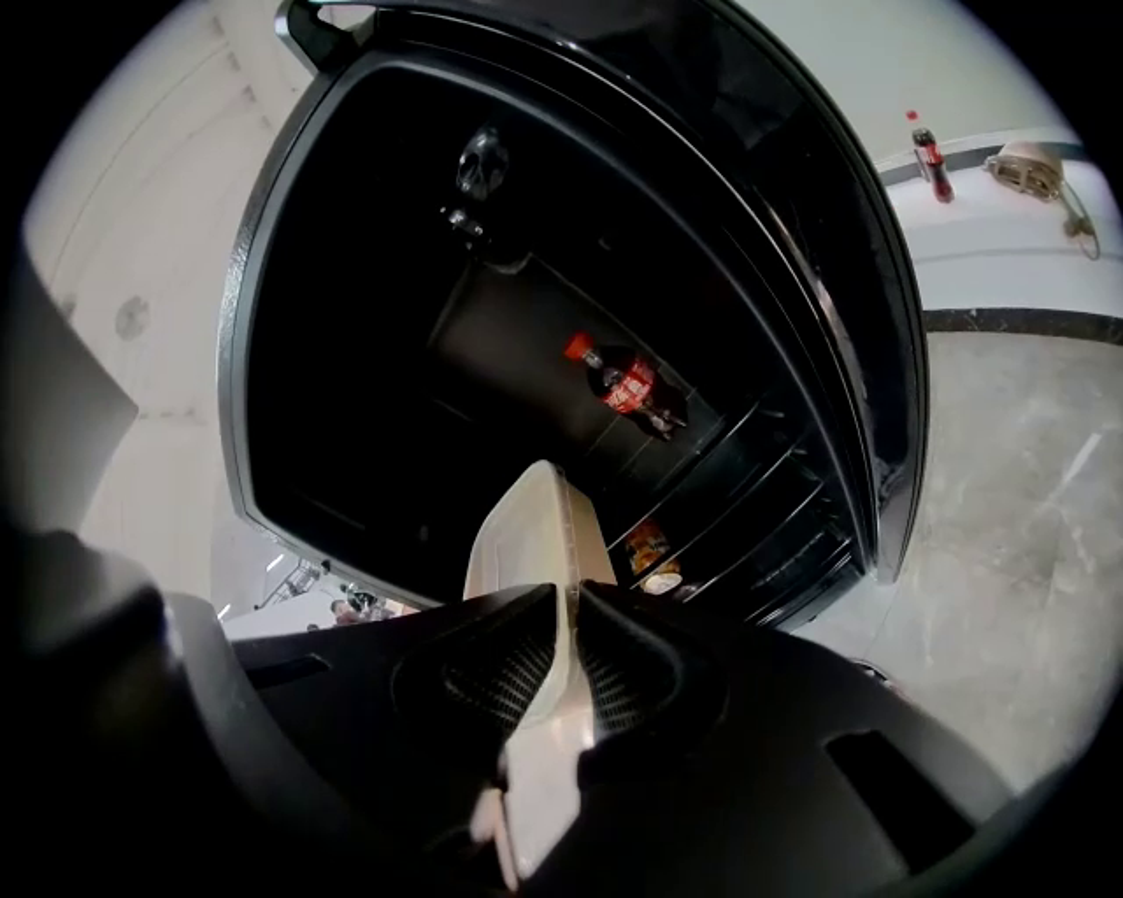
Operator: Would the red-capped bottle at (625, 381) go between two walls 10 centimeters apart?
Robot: Yes
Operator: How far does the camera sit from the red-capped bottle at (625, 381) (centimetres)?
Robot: 27.6
